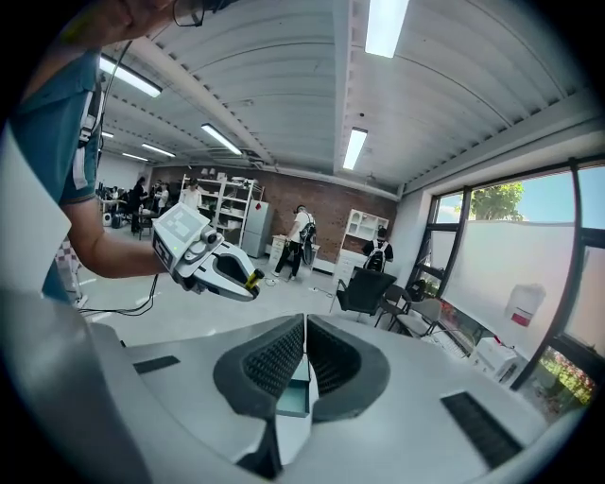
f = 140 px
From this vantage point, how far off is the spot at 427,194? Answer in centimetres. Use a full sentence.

Relative to the camera, the spot at 427,194 sits at a depth of 292.0 cm.

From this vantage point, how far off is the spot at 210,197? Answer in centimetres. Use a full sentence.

Relative to the camera, the spot at 210,197 sits at a depth of 460.4 cm.

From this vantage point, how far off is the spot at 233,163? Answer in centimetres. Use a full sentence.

Relative to the camera, the spot at 233,163 sits at a depth of 464.5 cm.

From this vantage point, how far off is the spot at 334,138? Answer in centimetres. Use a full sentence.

Relative to the camera, the spot at 334,138 sits at a depth of 269.5 cm.

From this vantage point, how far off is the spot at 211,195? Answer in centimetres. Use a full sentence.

Relative to the camera, the spot at 211,195 sits at a depth of 446.2 cm.

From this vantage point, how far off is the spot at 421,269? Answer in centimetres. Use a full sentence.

Relative to the camera, the spot at 421,269 sits at a depth of 293.9 cm.

